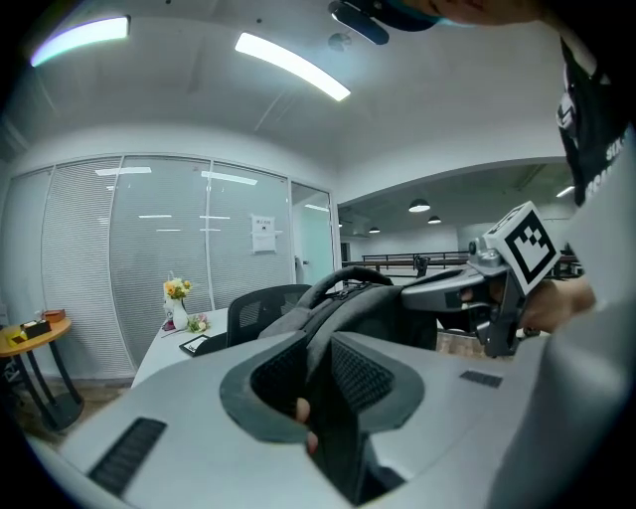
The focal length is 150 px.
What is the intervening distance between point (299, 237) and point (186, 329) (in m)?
1.862

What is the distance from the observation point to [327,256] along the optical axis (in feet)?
8.799

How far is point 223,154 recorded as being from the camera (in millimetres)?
1481

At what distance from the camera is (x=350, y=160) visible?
2521 mm

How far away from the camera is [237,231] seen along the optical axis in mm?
1622

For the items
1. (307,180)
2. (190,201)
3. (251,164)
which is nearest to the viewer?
(190,201)

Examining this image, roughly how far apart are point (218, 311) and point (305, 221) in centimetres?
177.8

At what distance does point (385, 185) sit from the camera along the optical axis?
210.0 cm

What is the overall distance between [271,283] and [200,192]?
139.7 cm

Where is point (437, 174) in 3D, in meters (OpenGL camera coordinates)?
(1.617, 1.094, -1.536)

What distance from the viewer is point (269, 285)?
1.879 metres

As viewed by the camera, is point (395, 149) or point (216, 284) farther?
point (395, 149)

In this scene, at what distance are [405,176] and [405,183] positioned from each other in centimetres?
10.2

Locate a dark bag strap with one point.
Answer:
[337, 427]

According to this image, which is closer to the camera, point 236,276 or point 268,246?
point 236,276

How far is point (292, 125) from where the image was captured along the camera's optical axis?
2.113m

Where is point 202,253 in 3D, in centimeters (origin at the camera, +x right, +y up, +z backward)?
(-121.3, 3.2, -136.2)

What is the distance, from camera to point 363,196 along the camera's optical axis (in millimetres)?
2404
